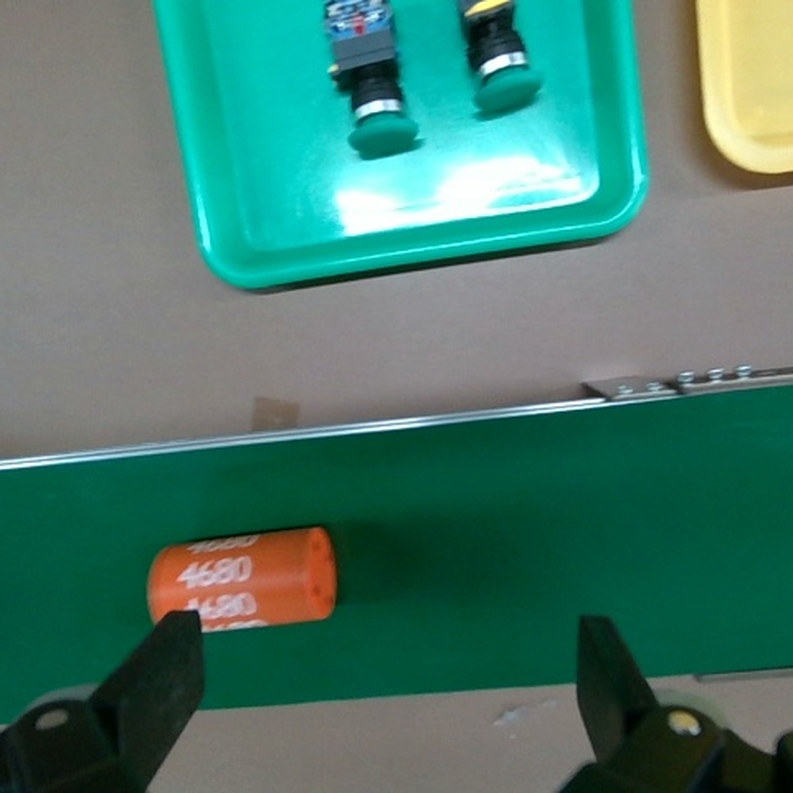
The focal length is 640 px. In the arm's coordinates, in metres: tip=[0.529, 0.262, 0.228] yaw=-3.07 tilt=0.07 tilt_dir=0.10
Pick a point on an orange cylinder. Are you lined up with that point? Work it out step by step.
Orange cylinder: pixel (275, 577)
Where the gripper would land: (436, 477)
Error right in the picture ≈ -0.074 m
Error up in the picture ≈ -0.040 m
Picture right, in the arm's axes = (cos(yaw), sin(yaw)) = (cos(-3.07), sin(-3.07)) = (-0.997, -0.072)
Picture up, in the arm's axes = (-sin(yaw), cos(yaw)) = (0.072, -0.997)
Move = error right × picture right + error up × picture up = -0.074 × (-0.997, -0.072) + (-0.040) × (0.072, -0.997) = (0.071, 0.045) m
Goal = tip + move = (0.529, 0.262) + (0.071, 0.045) = (0.600, 0.307) m
Length of the move = √(0.071² + 0.045²) = 0.084 m
Lined up (within 0.02 m)? 0.084 ≥ 0.02, so no
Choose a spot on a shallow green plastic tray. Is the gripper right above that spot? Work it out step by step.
Shallow green plastic tray: pixel (289, 207)
Where the gripper would land: (436, 477)
Error right in the picture ≈ -0.088 m
Error up in the picture ≈ 0.149 m
Picture right, in the arm's axes = (cos(yaw), sin(yaw)) = (cos(-3.07), sin(-3.07)) = (-0.997, -0.072)
Picture up, in the arm's axes = (-sin(yaw), cos(yaw)) = (0.072, -0.997)
Move = error right × picture right + error up × picture up = -0.088 × (-0.997, -0.072) + 0.149 × (0.072, -0.997) = (0.098, -0.142) m
Goal = tip + move = (0.529, 0.262) + (0.098, -0.142) = (0.627, 0.120) m
Length of the move = √(0.098² + (-0.142)²) = 0.173 m
Lined up (within 0.02 m)? 0.173 ≥ 0.02, so no
